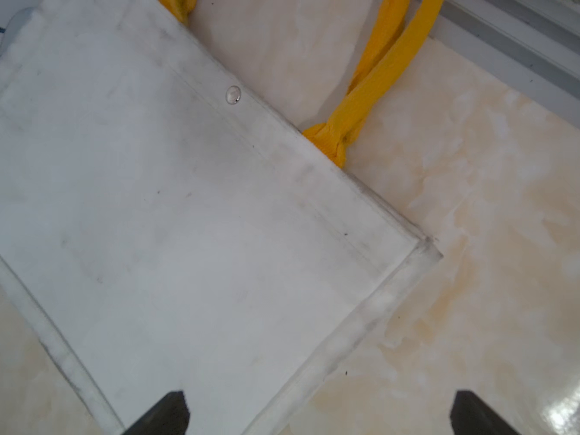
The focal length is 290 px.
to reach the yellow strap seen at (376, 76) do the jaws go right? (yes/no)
yes
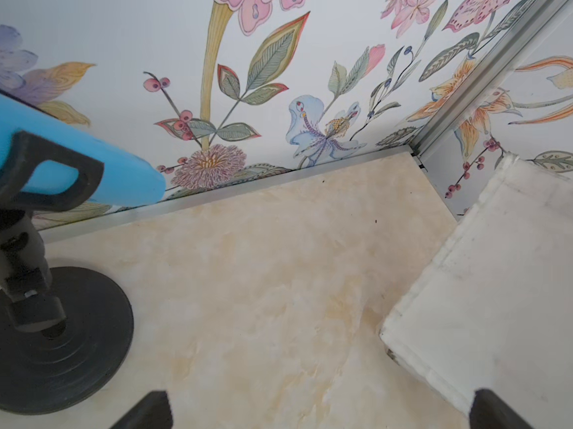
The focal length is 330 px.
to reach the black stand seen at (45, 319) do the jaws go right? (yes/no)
no
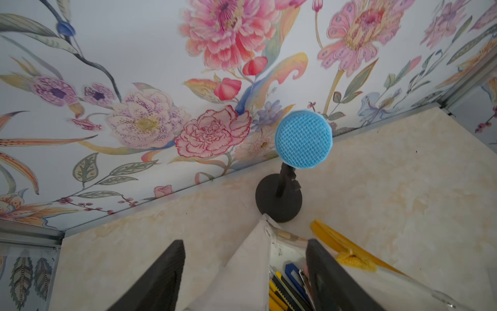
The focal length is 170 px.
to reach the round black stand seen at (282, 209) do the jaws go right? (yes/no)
yes
